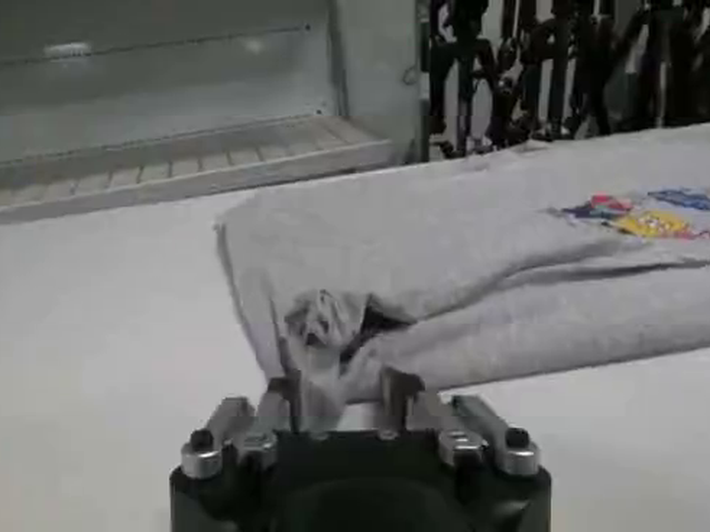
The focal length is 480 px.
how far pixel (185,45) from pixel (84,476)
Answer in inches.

43.1 inches

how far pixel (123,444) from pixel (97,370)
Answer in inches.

2.4 inches

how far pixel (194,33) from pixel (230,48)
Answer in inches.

3.3 inches

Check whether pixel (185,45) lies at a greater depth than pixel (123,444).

Yes

